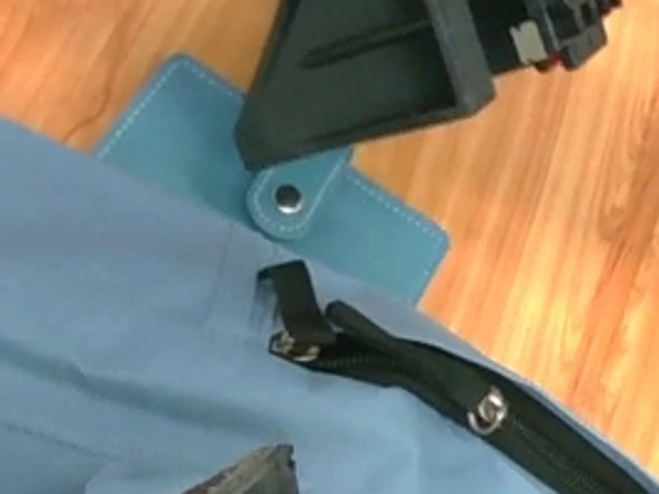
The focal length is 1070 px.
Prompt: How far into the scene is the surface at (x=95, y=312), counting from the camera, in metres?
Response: about 0.258 metres

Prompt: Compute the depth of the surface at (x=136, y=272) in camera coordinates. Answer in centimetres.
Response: about 27.3 centimetres

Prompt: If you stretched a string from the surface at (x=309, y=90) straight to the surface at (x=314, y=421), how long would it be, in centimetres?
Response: about 9.2 centimetres

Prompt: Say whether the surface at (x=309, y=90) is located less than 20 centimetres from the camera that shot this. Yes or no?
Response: no

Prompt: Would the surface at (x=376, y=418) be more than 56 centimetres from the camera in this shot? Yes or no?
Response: no

